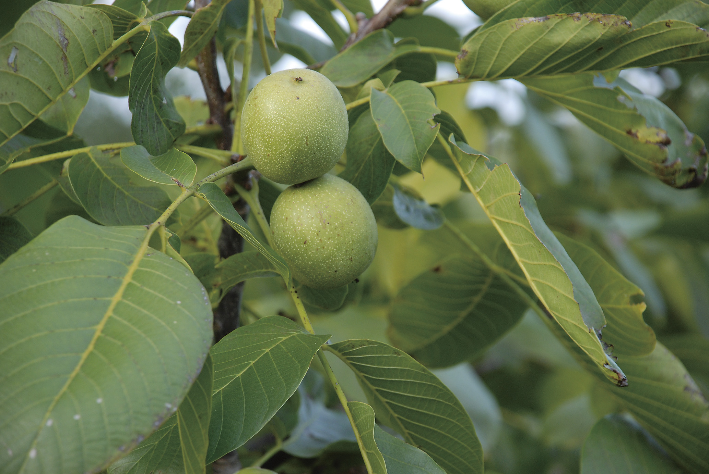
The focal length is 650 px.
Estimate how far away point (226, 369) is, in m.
0.25
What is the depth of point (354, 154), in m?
0.32
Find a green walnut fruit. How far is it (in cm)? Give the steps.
Pixel: (295, 126)
Endpoints: (286, 184), (302, 69)
Size in the image = √((302 - 286)² + (184 - 69)²) = 116 px
Real size ≈ 4.9 cm
Depth = focal length × real size / size in the image = 650 × 4.9 / 116 = 27.5 cm
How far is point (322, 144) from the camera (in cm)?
27.8
